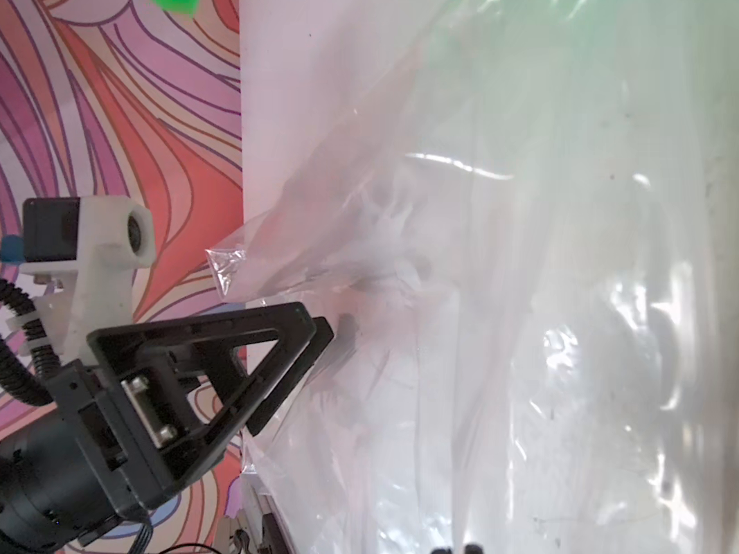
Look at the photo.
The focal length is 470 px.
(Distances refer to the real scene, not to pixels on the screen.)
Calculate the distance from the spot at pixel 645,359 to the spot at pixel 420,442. 4.9 inches
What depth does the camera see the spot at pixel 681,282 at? 3.5 inches
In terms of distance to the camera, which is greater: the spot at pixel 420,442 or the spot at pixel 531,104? The spot at pixel 420,442
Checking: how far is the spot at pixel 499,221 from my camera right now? 5.6 inches
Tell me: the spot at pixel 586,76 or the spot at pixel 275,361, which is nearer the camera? The spot at pixel 586,76
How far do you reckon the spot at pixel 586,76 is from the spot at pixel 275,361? 6.3 inches
